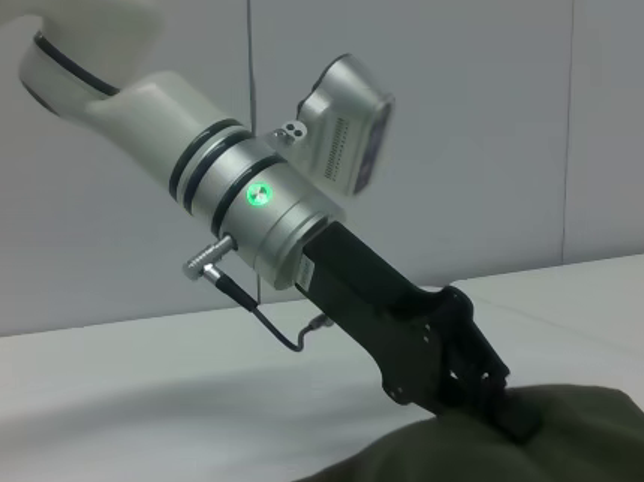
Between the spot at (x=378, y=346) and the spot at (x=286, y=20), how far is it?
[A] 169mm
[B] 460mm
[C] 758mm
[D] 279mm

B

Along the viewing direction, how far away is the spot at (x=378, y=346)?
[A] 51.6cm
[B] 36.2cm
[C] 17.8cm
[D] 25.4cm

A

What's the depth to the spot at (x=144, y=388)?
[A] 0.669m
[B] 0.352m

A

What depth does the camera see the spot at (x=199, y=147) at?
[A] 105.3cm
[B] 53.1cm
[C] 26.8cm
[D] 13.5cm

B

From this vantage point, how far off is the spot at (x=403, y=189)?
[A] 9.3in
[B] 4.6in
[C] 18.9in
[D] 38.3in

D

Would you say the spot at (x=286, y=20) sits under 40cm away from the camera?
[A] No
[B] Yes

A

